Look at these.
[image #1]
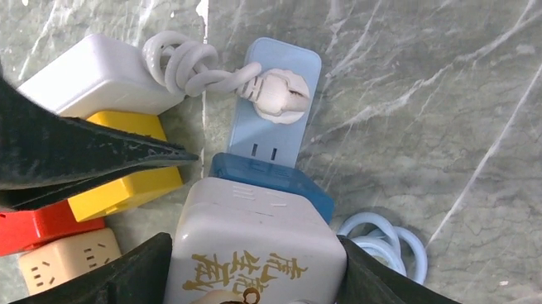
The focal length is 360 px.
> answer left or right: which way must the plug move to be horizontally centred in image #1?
right
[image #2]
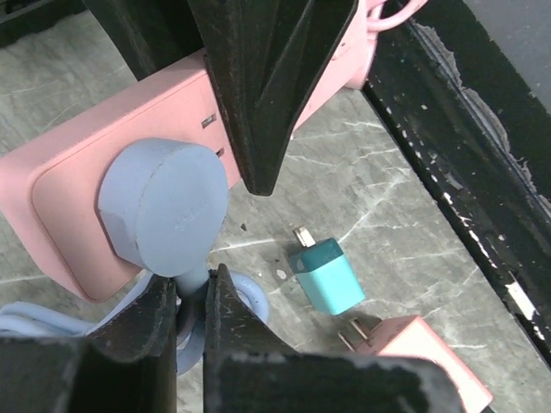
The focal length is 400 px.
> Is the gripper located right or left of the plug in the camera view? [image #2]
left
